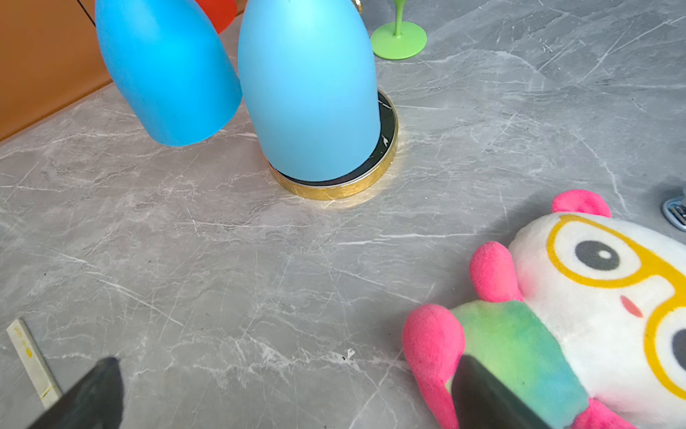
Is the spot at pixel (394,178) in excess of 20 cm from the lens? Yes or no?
Yes

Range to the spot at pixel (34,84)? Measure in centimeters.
Roughly 49.0 cm

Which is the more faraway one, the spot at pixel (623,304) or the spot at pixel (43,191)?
The spot at pixel (43,191)

